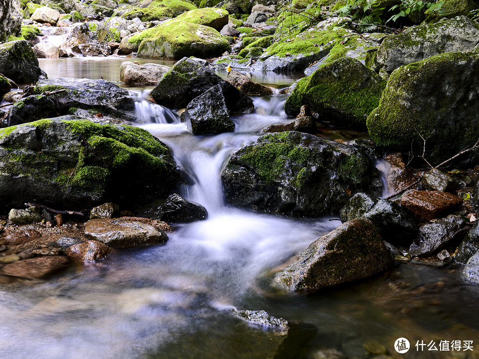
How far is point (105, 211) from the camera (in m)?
4.574
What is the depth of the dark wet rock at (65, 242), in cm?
403.9
